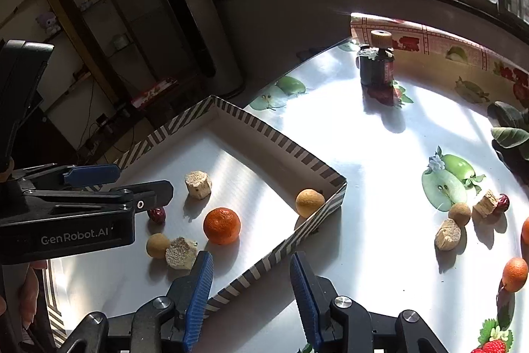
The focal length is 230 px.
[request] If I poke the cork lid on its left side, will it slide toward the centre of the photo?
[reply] No
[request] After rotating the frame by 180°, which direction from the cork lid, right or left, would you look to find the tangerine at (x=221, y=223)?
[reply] Right
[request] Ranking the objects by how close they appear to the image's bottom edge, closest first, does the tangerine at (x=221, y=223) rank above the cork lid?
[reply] Yes
